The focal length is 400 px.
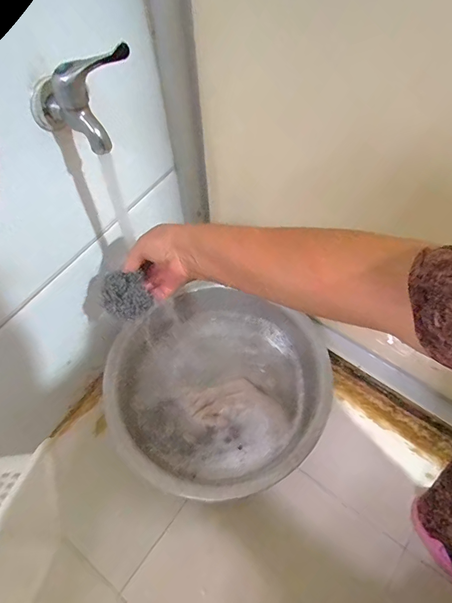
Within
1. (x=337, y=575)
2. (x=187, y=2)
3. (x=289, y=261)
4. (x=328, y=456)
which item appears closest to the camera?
(x=289, y=261)

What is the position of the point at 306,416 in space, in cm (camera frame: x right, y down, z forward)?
(12.3, 17.7, 60.9)

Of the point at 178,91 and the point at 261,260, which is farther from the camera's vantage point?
the point at 178,91

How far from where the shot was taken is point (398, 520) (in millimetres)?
592

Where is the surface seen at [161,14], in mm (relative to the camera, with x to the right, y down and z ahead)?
(-70, -315, 435)

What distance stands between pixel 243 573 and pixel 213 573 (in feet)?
0.144

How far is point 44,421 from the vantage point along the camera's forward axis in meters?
0.576

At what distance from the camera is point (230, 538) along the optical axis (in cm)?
58.9

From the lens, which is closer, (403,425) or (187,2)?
(187,2)

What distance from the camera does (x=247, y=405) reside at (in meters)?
0.638

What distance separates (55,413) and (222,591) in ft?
1.146

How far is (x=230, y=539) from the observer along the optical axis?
58.8cm

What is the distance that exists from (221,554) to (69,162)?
56.9 centimetres

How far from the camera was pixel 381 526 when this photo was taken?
0.589m

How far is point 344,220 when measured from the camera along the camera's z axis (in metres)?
0.633

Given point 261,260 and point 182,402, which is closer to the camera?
point 261,260

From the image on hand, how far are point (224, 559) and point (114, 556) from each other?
162 mm

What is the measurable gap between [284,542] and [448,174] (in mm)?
546

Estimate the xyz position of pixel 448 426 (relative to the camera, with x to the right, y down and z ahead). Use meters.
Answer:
(0.356, 0.199, 0.634)

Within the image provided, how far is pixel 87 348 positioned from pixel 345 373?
0.438m

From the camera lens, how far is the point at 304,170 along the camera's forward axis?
59.3 centimetres

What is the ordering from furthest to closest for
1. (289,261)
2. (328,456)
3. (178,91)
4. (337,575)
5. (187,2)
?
(328,456)
(337,575)
(178,91)
(187,2)
(289,261)

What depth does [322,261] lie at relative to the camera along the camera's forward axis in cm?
33.5
